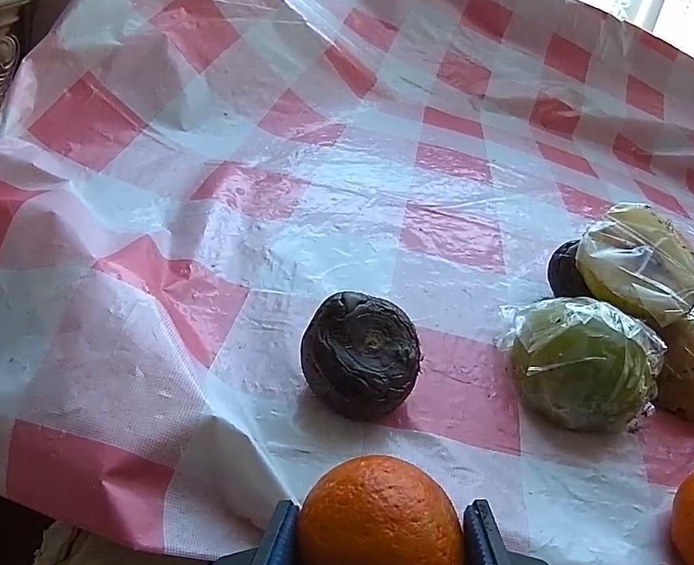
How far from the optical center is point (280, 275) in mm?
217

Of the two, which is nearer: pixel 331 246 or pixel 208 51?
pixel 331 246

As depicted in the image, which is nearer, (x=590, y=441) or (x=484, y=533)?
(x=484, y=533)

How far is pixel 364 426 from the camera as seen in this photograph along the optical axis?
0.522 feet

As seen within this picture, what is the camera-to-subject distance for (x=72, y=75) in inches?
9.85

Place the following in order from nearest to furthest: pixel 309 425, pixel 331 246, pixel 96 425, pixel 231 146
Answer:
pixel 96 425, pixel 309 425, pixel 331 246, pixel 231 146

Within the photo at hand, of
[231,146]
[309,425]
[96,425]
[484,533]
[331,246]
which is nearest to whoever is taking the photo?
[484,533]

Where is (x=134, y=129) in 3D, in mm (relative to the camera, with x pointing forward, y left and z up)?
(279, 128, 99)

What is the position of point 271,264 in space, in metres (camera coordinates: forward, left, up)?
(0.223, 0.033, 0.009)

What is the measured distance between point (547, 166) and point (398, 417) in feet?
1.061

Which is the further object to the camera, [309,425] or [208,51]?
[208,51]

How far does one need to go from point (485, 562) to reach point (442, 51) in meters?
0.541

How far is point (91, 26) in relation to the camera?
253 millimetres

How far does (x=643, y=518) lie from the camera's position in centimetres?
14.2

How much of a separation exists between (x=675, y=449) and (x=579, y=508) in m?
0.067

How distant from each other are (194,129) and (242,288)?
15.5 centimetres

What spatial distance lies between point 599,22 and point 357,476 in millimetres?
657

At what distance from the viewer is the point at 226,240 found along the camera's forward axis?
0.753ft

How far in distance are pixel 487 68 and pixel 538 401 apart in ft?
1.523

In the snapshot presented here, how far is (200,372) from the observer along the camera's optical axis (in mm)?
148

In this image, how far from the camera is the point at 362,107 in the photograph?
1.373 feet

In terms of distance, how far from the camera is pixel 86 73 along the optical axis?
0.844ft

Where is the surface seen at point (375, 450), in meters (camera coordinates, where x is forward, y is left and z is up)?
(0.152, -0.009, -0.053)
